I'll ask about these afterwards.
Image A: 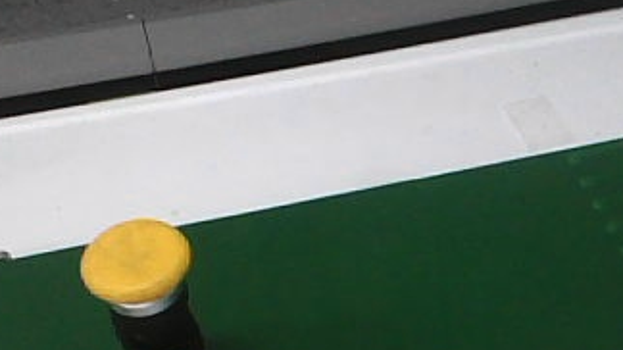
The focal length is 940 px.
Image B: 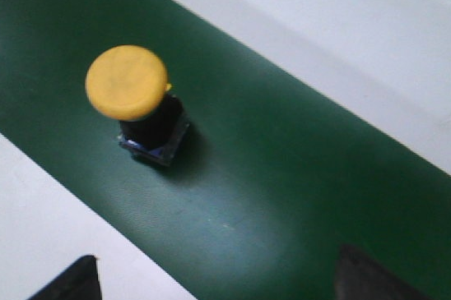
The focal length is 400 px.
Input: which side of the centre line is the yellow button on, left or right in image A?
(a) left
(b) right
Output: (a) left
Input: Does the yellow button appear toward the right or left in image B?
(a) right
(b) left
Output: (b) left
